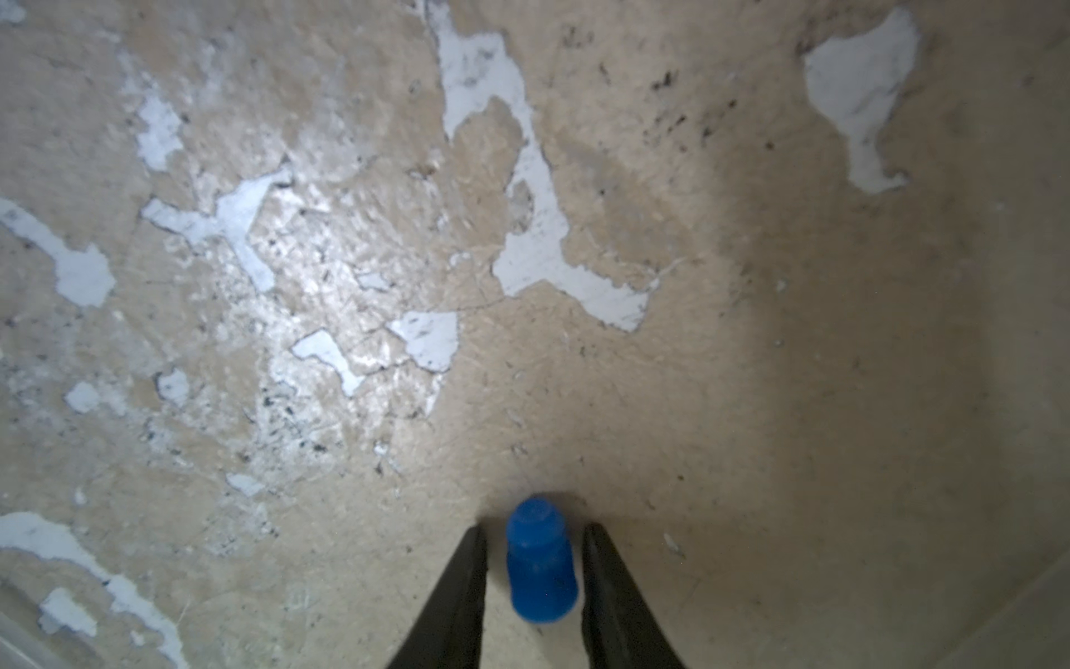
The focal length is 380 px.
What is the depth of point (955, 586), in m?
0.101
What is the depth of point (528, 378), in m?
0.086
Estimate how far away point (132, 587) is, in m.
0.100
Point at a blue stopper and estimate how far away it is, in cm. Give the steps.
Location: (541, 567)
Edges: (507, 565), (572, 555)
Size in the image = sqrt((572 - 507)**2 + (565 - 555)**2) = 66 px
Physical size ~ 1.5 cm
Distance from the camera = focal length * physical size / size in the image = 380 * 1.5 / 66 = 8.6 cm
